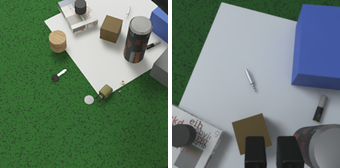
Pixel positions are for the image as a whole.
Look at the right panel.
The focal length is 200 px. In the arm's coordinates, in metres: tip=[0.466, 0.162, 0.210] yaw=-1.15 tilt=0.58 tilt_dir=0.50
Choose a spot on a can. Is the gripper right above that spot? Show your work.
Can: at (331, 147)
Spot straight below the gripper: (265, 139)
Offset right in the picture ≈ 0.060 m
Offset up in the picture ≈ -0.004 m
Picture right, in the arm's axes = (cos(yaw), sin(yaw)) = (cos(-1.15), sin(-1.15)) = (0.408, -0.913)
Picture up, in the arm's axes = (-sin(yaw), cos(yaw)) = (0.913, 0.408)
Move = offset right * picture right + offset up * picture up = 0.060 * (0.408, -0.913) + (-0.004) * (0.913, 0.408) = (0.021, -0.056) m
Goal = tip + move = (0.466, 0.162) + (0.021, -0.056) = (0.487, 0.106) m
Length of the move = sqrt(0.021^2 + (-0.056)^2) = 0.060 m
Lined up (within 0.02 m)? 0.060 >= 0.02, so no
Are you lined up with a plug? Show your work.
Plug: at (250, 78)
Spot straight below the gripper: (265, 139)
Offset right in the picture ≈ -0.023 m
Offset up in the picture ≈ 0.097 m
Picture right, in the arm's axes = (cos(yaw), sin(yaw)) = (cos(-1.15), sin(-1.15)) = (0.408, -0.913)
Picture up, in the arm's axes = (-sin(yaw), cos(yaw)) = (0.913, 0.408)
Move = offset right * picture right + offset up * picture up = -0.023 * (0.408, -0.913) + 0.097 * (0.913, 0.408) = (0.079, 0.061) m
Goal = tip + move = (0.466, 0.162) + (0.079, 0.061) = (0.545, 0.223) m
Length of the move = sqrt(0.079^2 + 0.061^2) = 0.100 m
Lined up (within 0.02 m)? 0.100 >= 0.02, so no
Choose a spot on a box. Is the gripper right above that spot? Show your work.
Box: at (189, 153)
Spot straight below the gripper: (265, 139)
Offset right in the picture ≈ -0.114 m
Offset up in the picture ≈ -0.020 m
Picture right, in the arm's axes = (cos(yaw), sin(yaw)) = (cos(-1.15), sin(-1.15)) = (0.408, -0.913)
Picture up, in the arm's axes = (-sin(yaw), cos(yaw)) = (0.913, 0.408)
Move = offset right * picture right + offset up * picture up = -0.114 * (0.408, -0.913) + (-0.020) * (0.913, 0.408) = (-0.065, 0.096) m
Goal = tip + move = (0.466, 0.162) + (-0.065, 0.096) = (0.401, 0.258) m
Length of the move = sqrt((-0.065)^2 + 0.096^2) = 0.116 m
Lined up (within 0.02 m)? 0.116 >= 0.02, so no
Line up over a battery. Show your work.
Battery: at (320, 108)
Spot straight below the gripper: (265, 139)
Offset right in the picture ≈ 0.088 m
Offset up in the picture ≈ 0.045 m
Picture right, in the arm's axes = (cos(yaw), sin(yaw)) = (cos(-1.15), sin(-1.15)) = (0.408, -0.913)
Picture up, in the arm's axes = (-sin(yaw), cos(yaw)) = (0.913, 0.408)
Move = offset right * picture right + offset up * picture up = 0.088 * (0.408, -0.913) + 0.045 * (0.913, 0.408) = (0.077, -0.062) m
Goal = tip + move = (0.466, 0.162) + (0.077, -0.062) = (0.543, 0.100) m
Length of the move = sqrt(0.077^2 + (-0.062)^2) = 0.099 m
Lined up before moving (within 0.02 m)? 0.099 >= 0.02, so no
